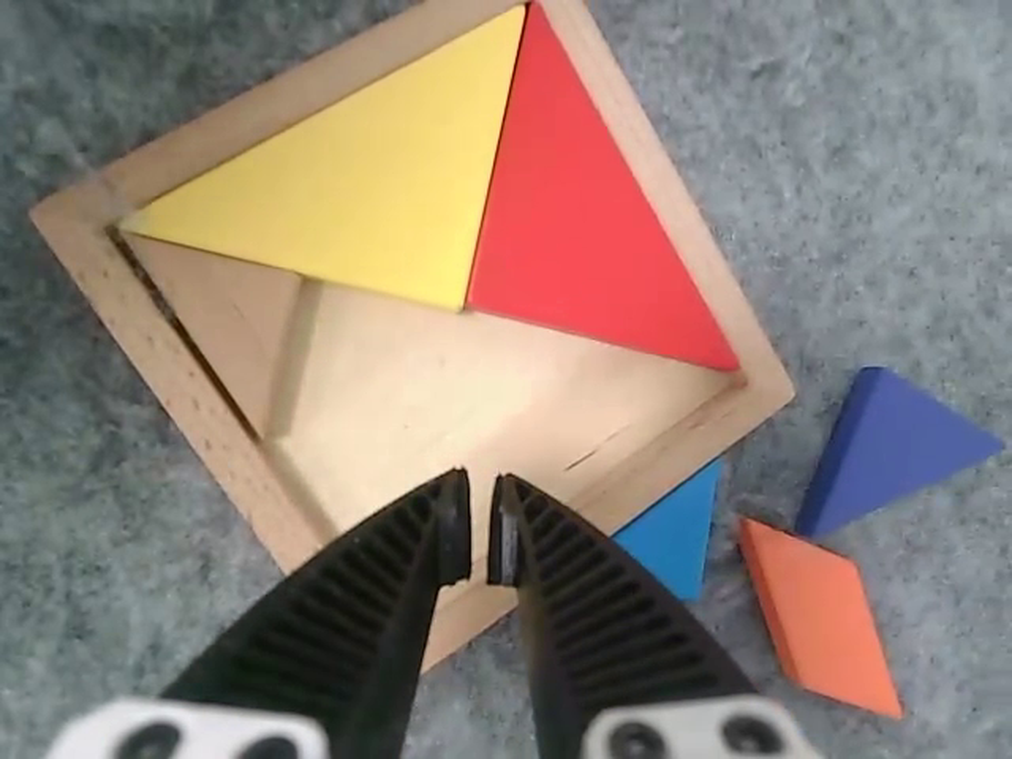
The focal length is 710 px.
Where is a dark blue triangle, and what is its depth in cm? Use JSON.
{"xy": [884, 448], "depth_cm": 18.6}
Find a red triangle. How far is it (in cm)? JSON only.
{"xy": [577, 244], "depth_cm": 16.2}
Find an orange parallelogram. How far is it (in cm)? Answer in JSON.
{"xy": [815, 614], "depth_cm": 18.1}
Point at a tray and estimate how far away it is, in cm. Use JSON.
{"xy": [176, 397], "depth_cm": 14.3}
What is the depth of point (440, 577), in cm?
11.7
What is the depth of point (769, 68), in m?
0.186
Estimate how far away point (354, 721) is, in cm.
7.7
